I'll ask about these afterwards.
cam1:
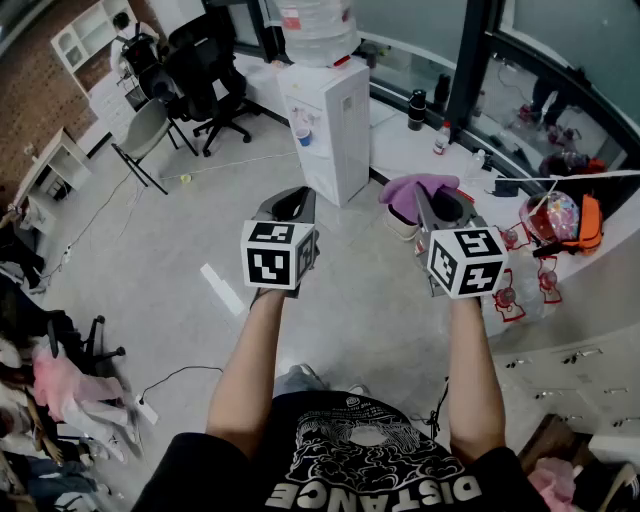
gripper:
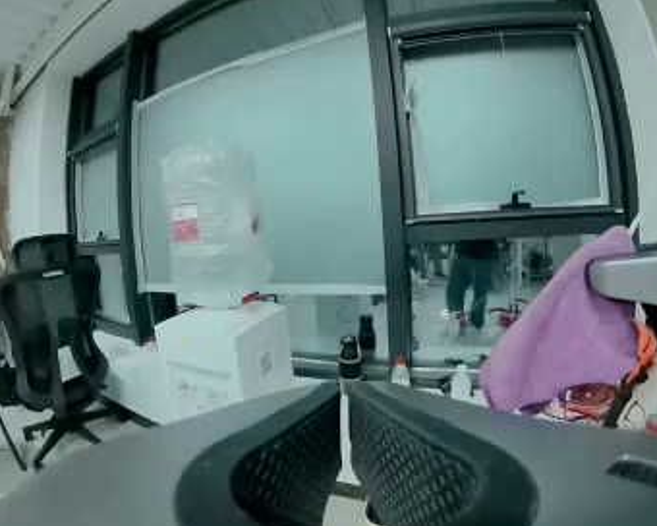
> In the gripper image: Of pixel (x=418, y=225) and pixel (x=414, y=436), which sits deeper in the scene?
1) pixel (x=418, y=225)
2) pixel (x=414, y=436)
1) pixel (x=418, y=225)
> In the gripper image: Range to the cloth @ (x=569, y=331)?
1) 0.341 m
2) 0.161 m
2) 0.161 m
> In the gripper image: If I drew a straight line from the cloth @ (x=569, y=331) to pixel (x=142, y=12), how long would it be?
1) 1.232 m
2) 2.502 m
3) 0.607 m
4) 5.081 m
2) 2.502 m
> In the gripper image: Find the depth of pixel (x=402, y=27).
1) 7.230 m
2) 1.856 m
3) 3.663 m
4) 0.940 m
4) 0.940 m
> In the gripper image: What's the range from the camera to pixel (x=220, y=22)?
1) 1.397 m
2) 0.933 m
1) 1.397 m
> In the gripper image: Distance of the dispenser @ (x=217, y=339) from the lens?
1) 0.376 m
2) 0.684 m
2) 0.684 m
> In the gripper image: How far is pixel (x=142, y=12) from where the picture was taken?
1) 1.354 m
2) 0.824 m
1) 1.354 m
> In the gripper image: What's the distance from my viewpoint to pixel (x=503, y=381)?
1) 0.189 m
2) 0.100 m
1) 0.189 m
